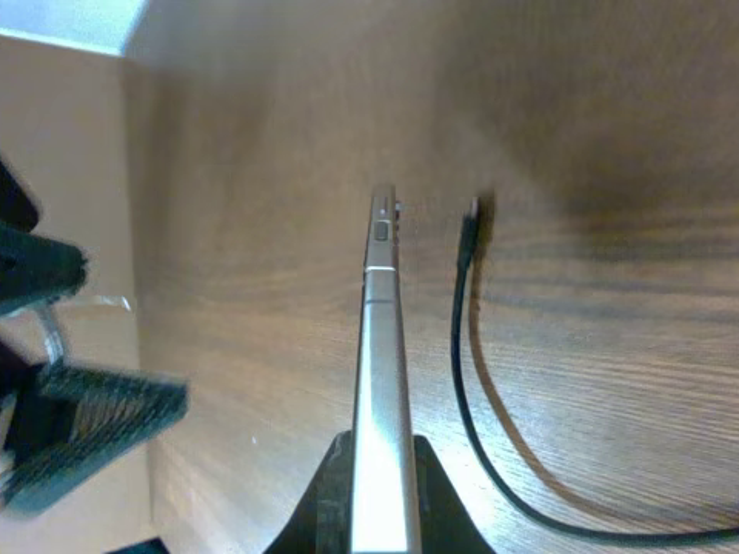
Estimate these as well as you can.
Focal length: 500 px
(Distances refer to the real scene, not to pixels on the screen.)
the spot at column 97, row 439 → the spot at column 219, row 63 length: 40.9 centimetres
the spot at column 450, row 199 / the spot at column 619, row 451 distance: 13.9 centimetres
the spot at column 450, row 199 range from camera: 25.6 centimetres
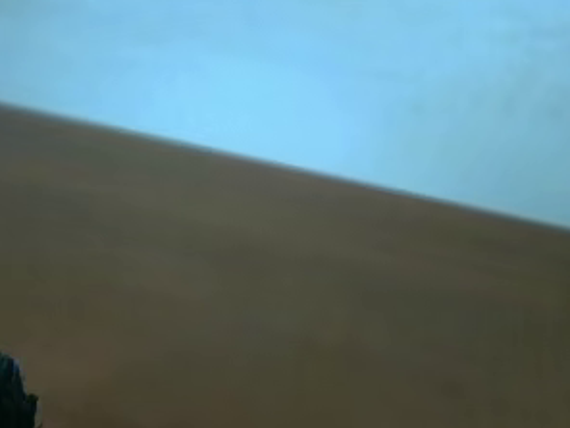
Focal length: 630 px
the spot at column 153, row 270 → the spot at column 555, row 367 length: 32.0 centimetres
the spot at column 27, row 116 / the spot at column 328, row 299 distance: 47.3 centimetres
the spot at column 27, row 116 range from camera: 77.1 centimetres
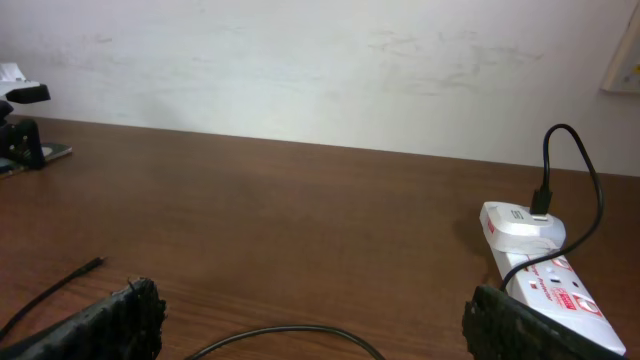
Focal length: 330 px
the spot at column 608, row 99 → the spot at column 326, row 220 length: 49.1 centimetres
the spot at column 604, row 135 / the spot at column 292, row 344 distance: 60.4 centimetres
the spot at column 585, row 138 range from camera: 54.3 centimetres
